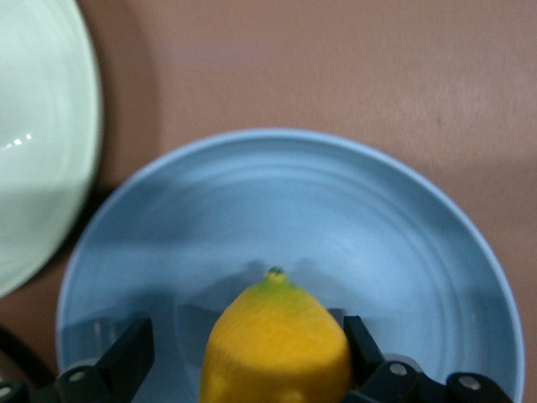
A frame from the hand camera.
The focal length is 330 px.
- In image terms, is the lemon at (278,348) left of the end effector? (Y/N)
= N.
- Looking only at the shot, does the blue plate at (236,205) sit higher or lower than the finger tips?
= Higher.
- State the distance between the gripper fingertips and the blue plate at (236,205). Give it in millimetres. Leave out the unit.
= 61
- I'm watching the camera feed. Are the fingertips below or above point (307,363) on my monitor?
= Above.
